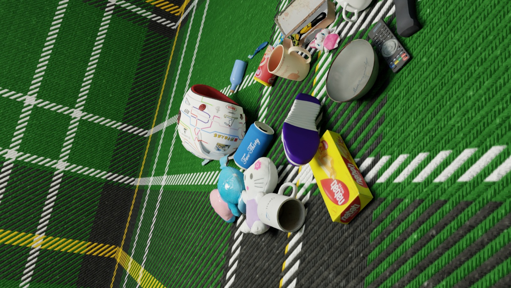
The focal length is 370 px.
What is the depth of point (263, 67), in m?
1.185
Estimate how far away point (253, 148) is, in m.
1.109
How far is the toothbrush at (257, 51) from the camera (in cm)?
140.7
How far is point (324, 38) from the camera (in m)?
0.974
